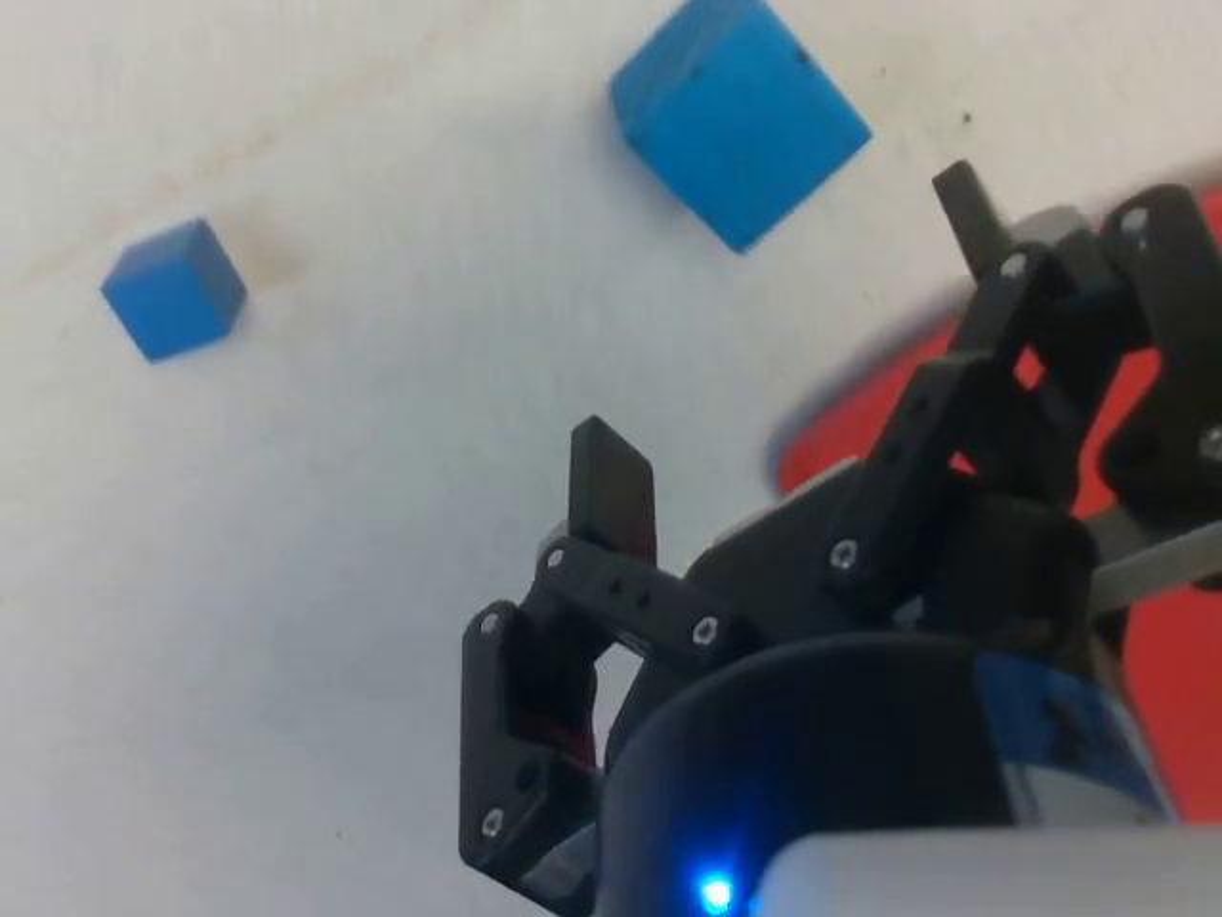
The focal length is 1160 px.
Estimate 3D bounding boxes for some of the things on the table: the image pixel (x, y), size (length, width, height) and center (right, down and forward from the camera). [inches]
1. blue cube: [176, 291]; [1.2, 1.2, 1.2]; [-5.3, -2.2, 14.4] in

